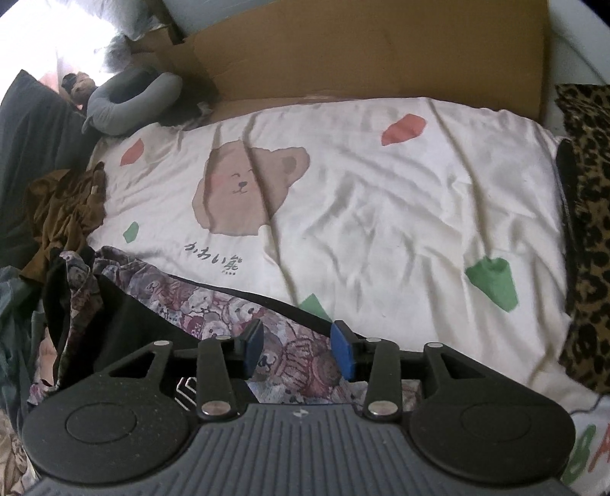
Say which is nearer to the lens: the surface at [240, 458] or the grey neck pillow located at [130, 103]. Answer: The surface at [240, 458]
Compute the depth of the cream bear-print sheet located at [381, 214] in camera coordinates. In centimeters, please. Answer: Approximately 27.9 cm
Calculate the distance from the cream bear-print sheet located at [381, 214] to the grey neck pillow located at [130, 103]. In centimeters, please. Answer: Approximately 66.2 cm
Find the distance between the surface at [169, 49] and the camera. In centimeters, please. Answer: Approximately 53.1 cm
